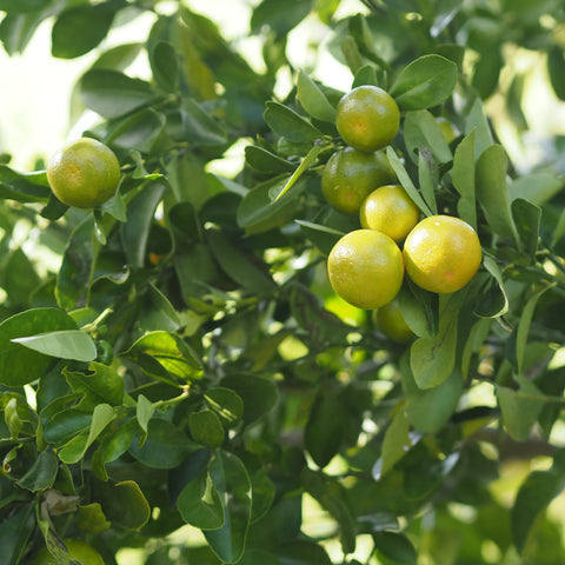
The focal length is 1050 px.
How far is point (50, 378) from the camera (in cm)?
53.0
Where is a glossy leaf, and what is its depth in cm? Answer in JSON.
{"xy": [61, 344], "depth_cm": 48.7}
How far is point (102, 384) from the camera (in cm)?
51.1
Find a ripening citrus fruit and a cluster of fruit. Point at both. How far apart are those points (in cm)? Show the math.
Ripening citrus fruit: at (366, 268), depth ≈ 47.7 cm
Cluster of fruit: at (387, 215), depth ≈ 49.7 cm
Difference across the image ≈ 2.8 cm
Depth difference = 49.7 − 47.7 = 2.0 cm
Total distance = √(difference across the image² + depth difference²) = √(2.8² + 2.0²) = 3.4 cm
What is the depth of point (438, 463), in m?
0.68
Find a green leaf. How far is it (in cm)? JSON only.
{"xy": [465, 179], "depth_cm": 51.6}
